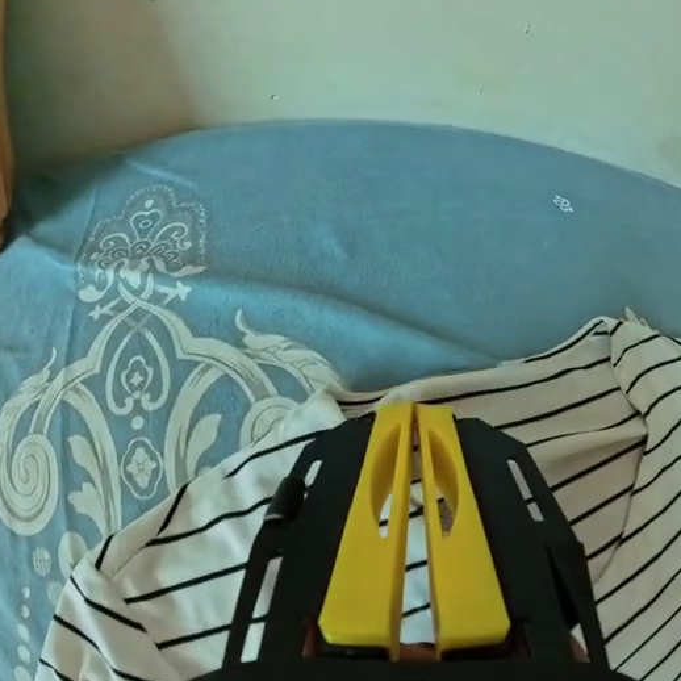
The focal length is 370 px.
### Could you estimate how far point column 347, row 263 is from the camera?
0.391 m

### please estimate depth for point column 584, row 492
0.266 m

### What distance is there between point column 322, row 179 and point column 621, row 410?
0.448 m

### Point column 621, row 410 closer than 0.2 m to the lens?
no

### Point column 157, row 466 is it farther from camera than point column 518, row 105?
no

